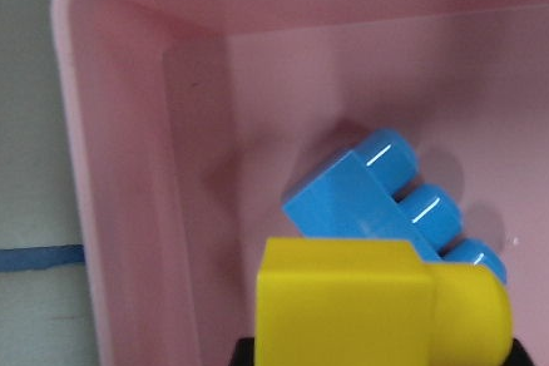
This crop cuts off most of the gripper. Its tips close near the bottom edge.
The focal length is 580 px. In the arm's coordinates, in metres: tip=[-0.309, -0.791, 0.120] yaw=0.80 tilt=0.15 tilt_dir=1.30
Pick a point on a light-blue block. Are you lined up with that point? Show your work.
Light-blue block: pixel (347, 201)
Going straight down, the gripper lands at: (383, 362)
Gap right in the picture ~ 0.003 m
Gap up in the picture ~ 0.035 m
Picture right, in the arm's axes = (cos(yaw), sin(yaw)) = (cos(0.80), sin(0.80)) = (0.697, 0.717)
Picture up, in the arm's axes = (-sin(yaw), cos(yaw)) = (-0.717, 0.697)
Move = gap right * picture right + gap up * picture up = 0.003 * (0.697, 0.717) + 0.035 * (-0.717, 0.697) = (-0.023, 0.027) m
New position = tip + move = (-0.309, -0.791) + (-0.023, 0.027) = (-0.332, -0.764) m
Distance to move = sqrt((-0.023)**2 + 0.027**2) = 0.035 m
Lined up (within 0.02 m)? 0.035 >= 0.02, so no
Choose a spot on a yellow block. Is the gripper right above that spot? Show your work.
Yellow block: pixel (357, 317)
Going straight down, the gripper lands at: (383, 362)
Gap right in the picture ~ -0.012 m
Gap up in the picture ~ 0.026 m
Picture right, in the arm's axes = (cos(yaw), sin(yaw)) = (cos(0.80), sin(0.80)) = (0.697, 0.717)
Picture up, in the arm's axes = (-sin(yaw), cos(yaw)) = (-0.717, 0.697)
Move = gap right * picture right + gap up * picture up = -0.012 * (0.697, 0.717) + 0.026 * (-0.717, 0.697) = (-0.027, 0.010) m
New position = tip + move = (-0.309, -0.791) + (-0.027, 0.010) = (-0.336, -0.781) m
Distance to move = sqrt((-0.027)**2 + 0.010**2) = 0.029 m
Lined up (within 0.02 m)? 0.029 >= 0.02, so no
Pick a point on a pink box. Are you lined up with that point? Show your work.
Pink box: pixel (512, 45)
Going straight down, the gripper lands at: (383, 362)
Gap right in the picture ~ 0.089 m
Gap up in the picture ~ 0.104 m
Picture right, in the arm's axes = (cos(yaw), sin(yaw)) = (cos(0.80), sin(0.80)) = (0.697, 0.717)
Picture up, in the arm's axes = (-sin(yaw), cos(yaw)) = (-0.717, 0.697)
Move = gap right * picture right + gap up * picture up = 0.089 * (0.697, 0.717) + 0.104 * (-0.717, 0.697) = (-0.013, 0.136) m
New position = tip + move = (-0.309, -0.791) + (-0.013, 0.136) = (-0.322, -0.655) m
Distance to move = sqrt((-0.013)**2 + 0.136**2) = 0.137 m
Lined up (within 0.02 m)? 0.137 >= 0.02, so no
